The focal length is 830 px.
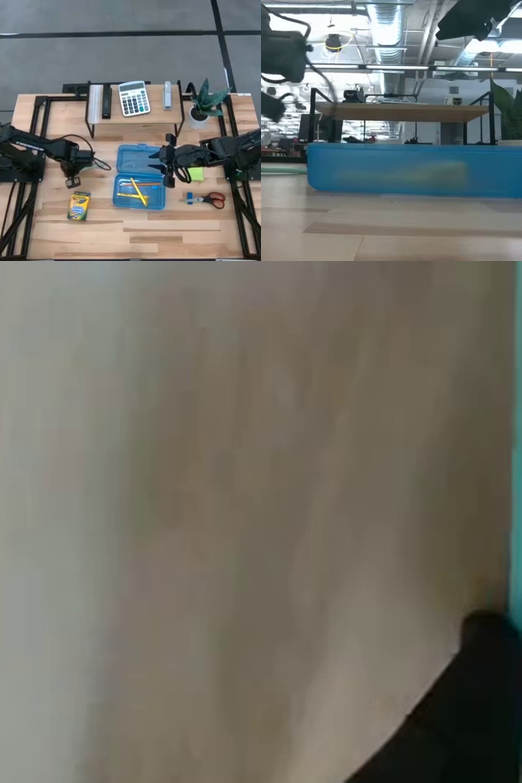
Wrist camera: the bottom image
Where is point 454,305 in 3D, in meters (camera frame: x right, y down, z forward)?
(0.022, -0.025, 0.091)

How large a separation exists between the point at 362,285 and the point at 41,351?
3.7 cm

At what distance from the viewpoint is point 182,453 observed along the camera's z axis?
0.103 meters

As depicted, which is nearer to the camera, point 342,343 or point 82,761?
point 342,343

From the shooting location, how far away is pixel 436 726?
0.235 ft

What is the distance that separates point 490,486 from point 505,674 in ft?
0.086

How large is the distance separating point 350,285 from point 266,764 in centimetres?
6.8

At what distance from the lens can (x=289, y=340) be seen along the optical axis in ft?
0.314

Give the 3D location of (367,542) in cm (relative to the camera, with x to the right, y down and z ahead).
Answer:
(1.4, 0.3, 10.4)

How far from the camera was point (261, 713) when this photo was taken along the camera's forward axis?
4.60 inches

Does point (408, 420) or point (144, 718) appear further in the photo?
point (144, 718)

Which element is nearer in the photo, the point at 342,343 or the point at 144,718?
the point at 342,343

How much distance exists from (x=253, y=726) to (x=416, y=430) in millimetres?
48

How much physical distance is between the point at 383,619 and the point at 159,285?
49 millimetres

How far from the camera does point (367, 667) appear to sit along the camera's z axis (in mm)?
112

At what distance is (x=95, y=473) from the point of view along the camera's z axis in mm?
106

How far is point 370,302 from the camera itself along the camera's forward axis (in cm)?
9.3

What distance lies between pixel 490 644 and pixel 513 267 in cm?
4.3

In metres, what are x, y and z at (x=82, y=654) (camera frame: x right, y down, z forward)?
(-0.022, 0.017, 0.117)

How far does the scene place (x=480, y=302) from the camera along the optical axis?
0.090 m

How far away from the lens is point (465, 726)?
0.233 ft
